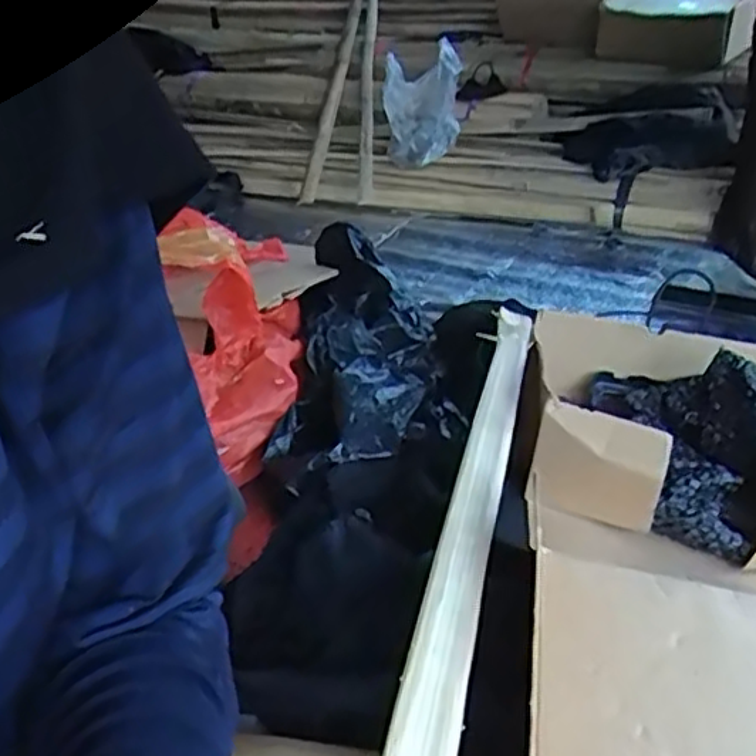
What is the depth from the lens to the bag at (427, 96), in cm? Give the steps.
Edge pixels: (439, 40), (439, 159)
Physical size across the line of sight: about 22.1 cm
Size in the image = 159 - 40 = 119 px
Focal length: about 810 px
Distance from the camera = focal length * physical size / size in the image = 810 * 22.1 / 119 = 150.4 cm
